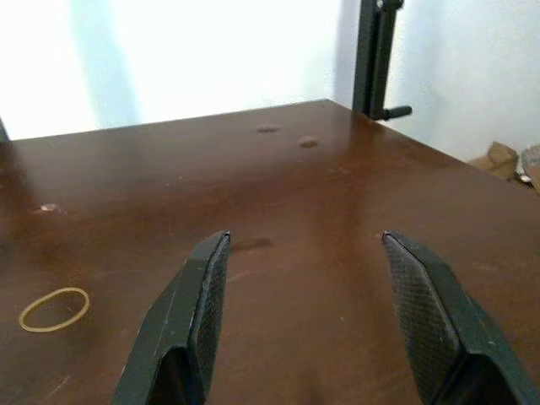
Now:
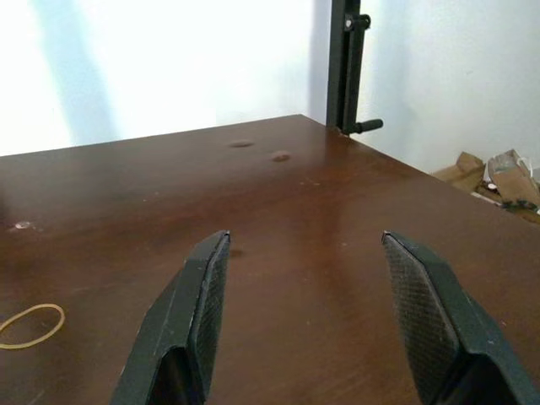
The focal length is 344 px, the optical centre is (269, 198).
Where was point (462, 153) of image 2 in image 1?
[494, 142]
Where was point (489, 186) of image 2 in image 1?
[523, 178]
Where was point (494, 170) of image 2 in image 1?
[529, 162]
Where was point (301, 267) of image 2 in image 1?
[330, 259]
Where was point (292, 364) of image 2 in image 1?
[321, 360]
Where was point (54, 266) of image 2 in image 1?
[79, 249]
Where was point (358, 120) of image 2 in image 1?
[385, 106]
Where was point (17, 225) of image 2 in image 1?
[43, 207]
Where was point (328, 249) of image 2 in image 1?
[358, 240]
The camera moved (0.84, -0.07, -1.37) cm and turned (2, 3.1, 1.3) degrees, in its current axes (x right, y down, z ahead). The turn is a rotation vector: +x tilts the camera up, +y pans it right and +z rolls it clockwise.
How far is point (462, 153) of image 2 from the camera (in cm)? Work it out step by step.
Match in image 1: (494, 142)
Lens distortion: small
Without the rotation = (494, 142) rotated by (-2, -3.1, -1.3) degrees = (466, 151)
Disparity in x = 466 - 462 = 4 px, too small to triangulate
Depth by eye ≈ 130.0 cm
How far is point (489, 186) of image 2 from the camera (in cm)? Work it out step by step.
Match in image 1: (523, 178)
Lens distortion: small
Without the rotation = (523, 178) rotated by (-2, -3.1, -1.3) degrees = (495, 185)
Disparity in x = 495 - 489 = 6 px, too small to triangulate
Depth by eye ≈ 122.2 cm
